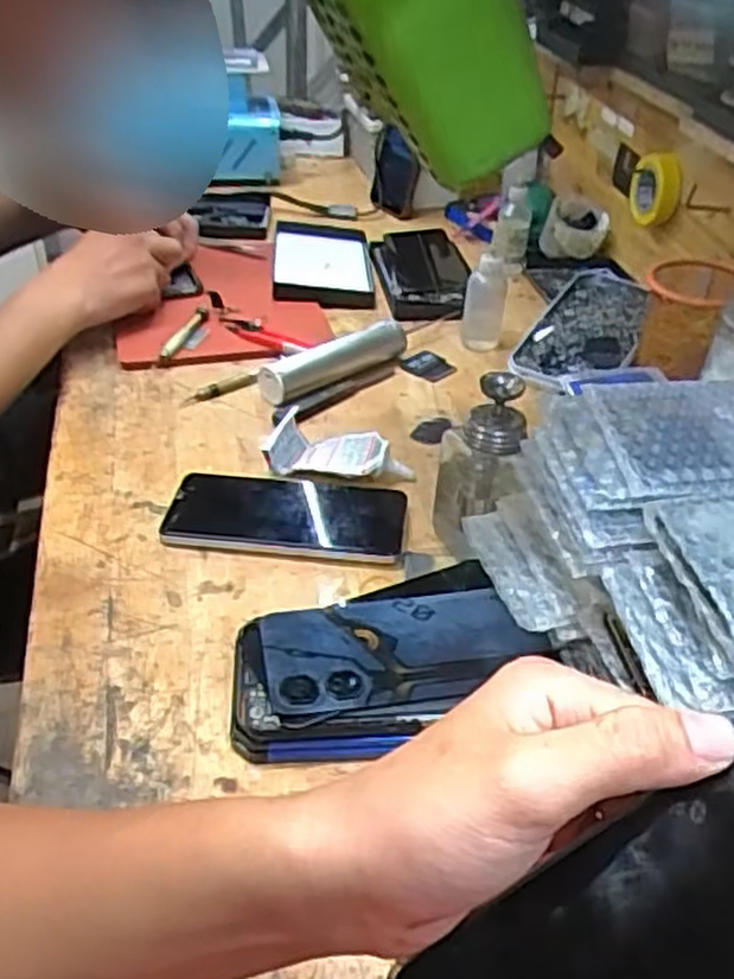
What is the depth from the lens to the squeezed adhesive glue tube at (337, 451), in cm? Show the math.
Edge pixels: (266, 462), (410, 469)
Actual span across the view ≈ 10.8 cm
Span in the image = √((410 - 266)² + (469 - 462)²) = 144 px
Focal length ≈ 850 px
Distance = focal length · actual span / span in the image = 850 · 10.8 / 144 = 63.8 cm
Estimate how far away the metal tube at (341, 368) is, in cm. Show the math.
Edge pixels: (260, 391), (405, 331)
Actual span across the view ≈ 13.7 cm
Span in the image = √((405 - 260)² + (391 - 331)²) = 157 px
Distance = focal length · actual span / span in the image = 850 · 13.7 / 157 = 74.2 cm
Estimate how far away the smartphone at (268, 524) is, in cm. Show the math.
Edge pixels: (168, 506), (406, 528)
Actual span across the view ≈ 16.6 cm
Span in the image = √((406 - 168)² + (528 - 506)²) = 239 px
Distance = focal length · actual span / span in the image = 850 · 16.6 / 239 = 59.0 cm
